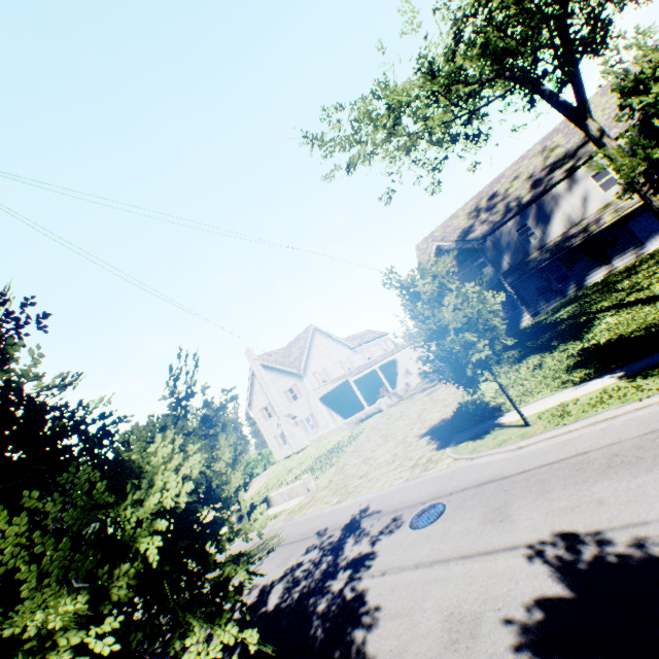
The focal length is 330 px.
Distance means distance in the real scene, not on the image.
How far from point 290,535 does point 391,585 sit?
837 cm

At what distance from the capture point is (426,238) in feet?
106

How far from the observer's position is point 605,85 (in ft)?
76.8

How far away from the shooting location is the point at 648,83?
7445 mm

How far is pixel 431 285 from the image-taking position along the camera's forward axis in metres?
10.4

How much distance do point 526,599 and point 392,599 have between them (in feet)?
8.76

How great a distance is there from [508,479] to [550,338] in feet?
36.5

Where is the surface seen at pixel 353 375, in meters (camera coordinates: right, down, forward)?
(2.25, 4.26, 30.66)

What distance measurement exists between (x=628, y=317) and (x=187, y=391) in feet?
54.8

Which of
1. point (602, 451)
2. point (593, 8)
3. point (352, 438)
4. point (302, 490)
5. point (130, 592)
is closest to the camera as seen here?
point (130, 592)

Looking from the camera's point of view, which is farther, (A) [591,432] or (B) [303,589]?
(B) [303,589]

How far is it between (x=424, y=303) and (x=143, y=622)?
9.34 m

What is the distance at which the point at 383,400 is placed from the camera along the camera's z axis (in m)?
29.0

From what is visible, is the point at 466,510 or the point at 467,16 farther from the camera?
the point at 467,16

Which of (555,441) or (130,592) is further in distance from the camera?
(555,441)

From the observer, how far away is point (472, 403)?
14836 mm

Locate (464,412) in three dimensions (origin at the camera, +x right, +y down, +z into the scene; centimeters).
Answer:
(570, 349, 1387)

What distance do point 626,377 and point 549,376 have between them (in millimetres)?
3754

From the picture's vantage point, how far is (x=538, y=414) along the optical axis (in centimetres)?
1057

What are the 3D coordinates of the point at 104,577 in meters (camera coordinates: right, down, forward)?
(-1.54, 1.70, 2.26)

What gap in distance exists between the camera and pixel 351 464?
19438 mm

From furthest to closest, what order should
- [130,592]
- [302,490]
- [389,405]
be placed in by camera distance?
[389,405], [302,490], [130,592]

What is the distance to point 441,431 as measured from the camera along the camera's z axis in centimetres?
1518
